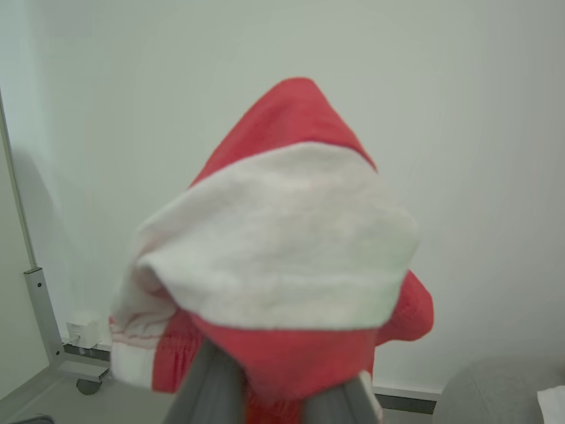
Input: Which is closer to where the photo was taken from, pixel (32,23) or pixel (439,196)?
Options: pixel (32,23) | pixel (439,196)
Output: pixel (439,196)
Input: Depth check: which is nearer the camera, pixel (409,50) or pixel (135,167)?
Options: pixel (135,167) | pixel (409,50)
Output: pixel (409,50)
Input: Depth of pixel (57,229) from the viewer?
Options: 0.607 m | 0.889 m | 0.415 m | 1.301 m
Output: 0.889 m
